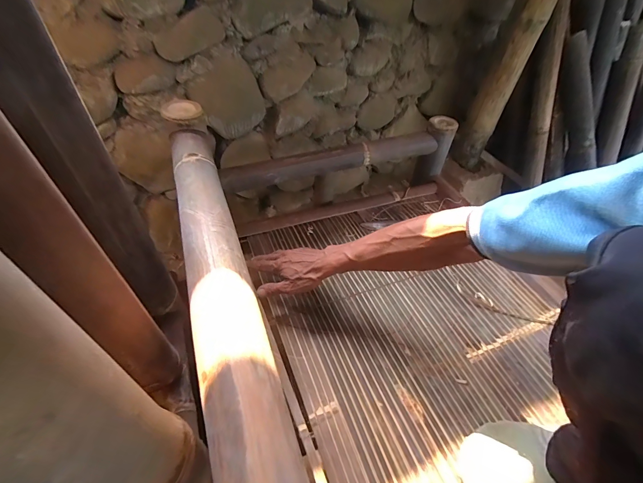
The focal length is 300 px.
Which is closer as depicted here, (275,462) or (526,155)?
(275,462)

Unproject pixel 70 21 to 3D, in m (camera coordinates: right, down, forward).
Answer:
(-0.566, -0.495, 0.684)

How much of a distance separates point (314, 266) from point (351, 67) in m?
0.795

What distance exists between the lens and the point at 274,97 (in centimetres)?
97.0

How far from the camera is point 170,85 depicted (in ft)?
2.727

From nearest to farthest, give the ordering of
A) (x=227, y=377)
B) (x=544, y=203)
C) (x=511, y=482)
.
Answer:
1. (x=227, y=377)
2. (x=544, y=203)
3. (x=511, y=482)

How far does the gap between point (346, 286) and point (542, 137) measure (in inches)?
38.31

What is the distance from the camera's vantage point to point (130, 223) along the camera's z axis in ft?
1.093

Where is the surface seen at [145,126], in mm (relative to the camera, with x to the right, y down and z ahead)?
(-509, -333, 877)

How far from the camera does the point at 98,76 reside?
76.1 centimetres

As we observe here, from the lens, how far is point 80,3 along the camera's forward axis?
27.01 inches

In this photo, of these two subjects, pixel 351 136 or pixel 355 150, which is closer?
pixel 355 150

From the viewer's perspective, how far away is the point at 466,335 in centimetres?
56.5

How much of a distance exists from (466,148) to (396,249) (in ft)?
3.174

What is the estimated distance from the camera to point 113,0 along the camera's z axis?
697mm

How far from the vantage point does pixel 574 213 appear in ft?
0.857

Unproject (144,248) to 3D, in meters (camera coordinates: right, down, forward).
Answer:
(-0.215, 0.008, 0.367)

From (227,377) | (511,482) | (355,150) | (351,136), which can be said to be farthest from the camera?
(351,136)

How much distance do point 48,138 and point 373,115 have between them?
1.130m

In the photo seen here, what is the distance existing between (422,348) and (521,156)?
107.9 cm

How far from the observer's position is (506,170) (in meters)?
1.293

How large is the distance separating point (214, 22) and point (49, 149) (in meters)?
0.754

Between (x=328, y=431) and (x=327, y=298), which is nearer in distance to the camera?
(x=328, y=431)
